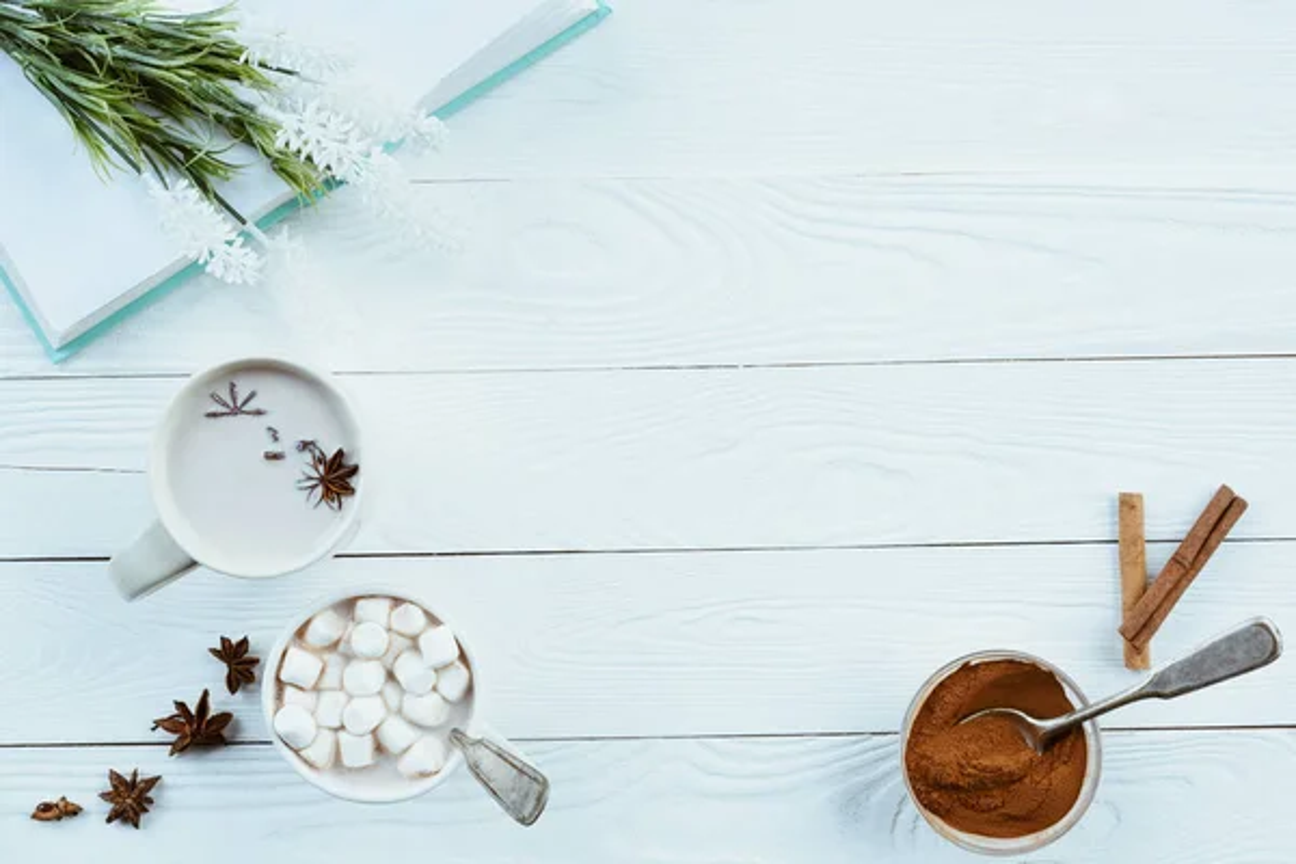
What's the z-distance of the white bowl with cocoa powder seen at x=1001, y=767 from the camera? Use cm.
The camera sees the white bowl with cocoa powder seen at x=1001, y=767 at a depth of 87.1 cm.
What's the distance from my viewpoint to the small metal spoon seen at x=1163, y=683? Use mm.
The camera is separated from the small metal spoon seen at x=1163, y=683 by 836 mm.
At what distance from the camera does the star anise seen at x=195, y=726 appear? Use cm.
The distance between the lens and the star anise seen at x=195, y=726 is 89.9 cm.
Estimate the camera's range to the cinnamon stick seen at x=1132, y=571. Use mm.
From the lens, the cinnamon stick seen at x=1132, y=571 is about 907 mm away.
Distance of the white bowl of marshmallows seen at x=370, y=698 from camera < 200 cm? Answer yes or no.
Yes
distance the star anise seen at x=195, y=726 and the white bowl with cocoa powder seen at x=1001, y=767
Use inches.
The Euclidean distance from the star anise seen at x=195, y=726 to the white bowl with cocoa powder seen at x=1001, y=767 measures 13.2 in.
